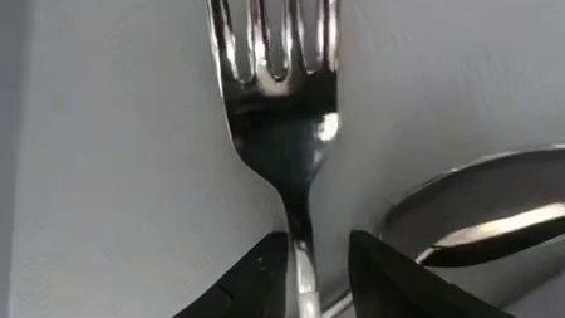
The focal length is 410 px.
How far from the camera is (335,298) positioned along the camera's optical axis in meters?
0.11

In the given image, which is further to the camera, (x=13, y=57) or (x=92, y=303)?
(x=92, y=303)

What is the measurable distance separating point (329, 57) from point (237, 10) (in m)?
0.02

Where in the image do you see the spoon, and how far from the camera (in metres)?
[511,204], 0.100 metres

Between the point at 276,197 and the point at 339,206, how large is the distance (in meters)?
0.02

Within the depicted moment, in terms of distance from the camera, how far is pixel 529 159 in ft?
0.33

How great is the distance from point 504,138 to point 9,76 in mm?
116

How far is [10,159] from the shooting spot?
0.09 metres

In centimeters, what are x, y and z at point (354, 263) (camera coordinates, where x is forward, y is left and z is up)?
(9.4, -1.7, -2.4)

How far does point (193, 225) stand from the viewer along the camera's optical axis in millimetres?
105

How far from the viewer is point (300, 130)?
0.307 ft

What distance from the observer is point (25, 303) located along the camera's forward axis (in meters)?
0.11

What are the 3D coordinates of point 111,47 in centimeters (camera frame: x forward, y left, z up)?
(8.5, 3.6, 2.3)

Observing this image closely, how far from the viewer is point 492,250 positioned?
0.335 ft

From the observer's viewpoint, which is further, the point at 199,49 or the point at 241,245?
the point at 241,245

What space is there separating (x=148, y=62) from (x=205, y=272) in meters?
0.06

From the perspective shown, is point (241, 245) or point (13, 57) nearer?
point (13, 57)

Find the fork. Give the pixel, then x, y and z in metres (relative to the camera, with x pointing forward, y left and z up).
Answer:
(281, 91), at (0.091, 0.000, 0.015)

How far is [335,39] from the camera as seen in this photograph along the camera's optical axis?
90 mm
